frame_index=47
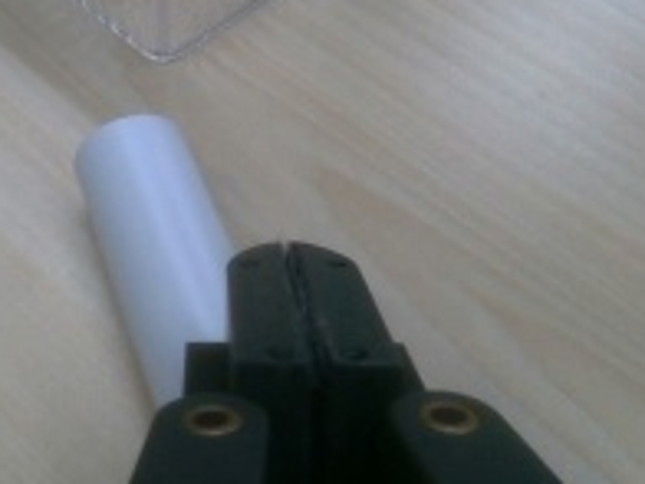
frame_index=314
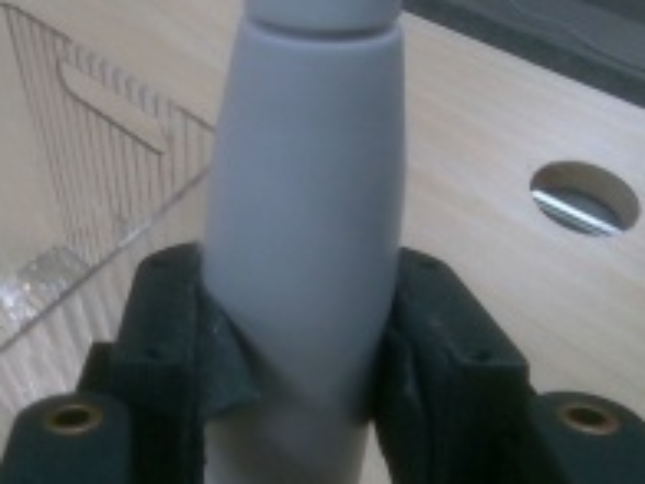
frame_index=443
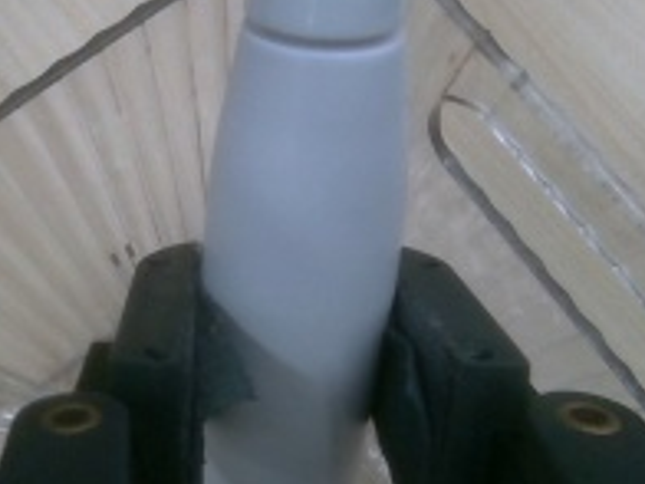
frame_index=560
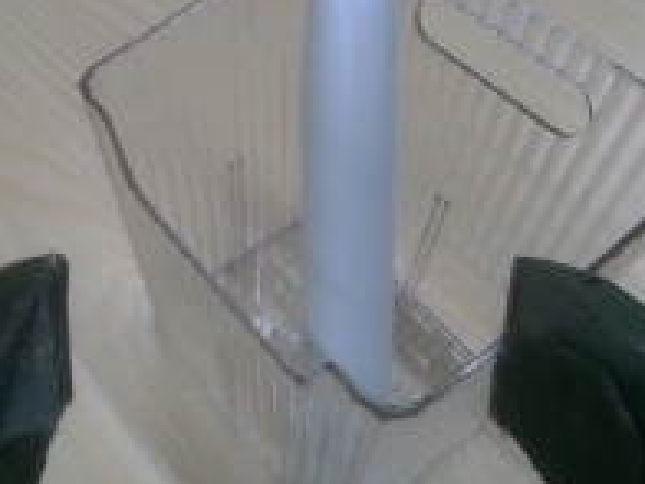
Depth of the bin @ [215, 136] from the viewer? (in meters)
about 0.21 m
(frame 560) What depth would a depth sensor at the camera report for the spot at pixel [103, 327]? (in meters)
about 0.24 m
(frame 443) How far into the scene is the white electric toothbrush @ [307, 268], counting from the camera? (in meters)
about 0.08 m
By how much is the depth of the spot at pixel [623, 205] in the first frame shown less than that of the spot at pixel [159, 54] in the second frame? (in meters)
0.21 m
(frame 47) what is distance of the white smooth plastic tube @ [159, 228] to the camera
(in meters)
about 0.14 m
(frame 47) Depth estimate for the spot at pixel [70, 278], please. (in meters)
about 0.15 m
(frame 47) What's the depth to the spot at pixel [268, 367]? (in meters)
about 0.08 m
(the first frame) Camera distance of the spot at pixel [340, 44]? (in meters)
about 0.20 m
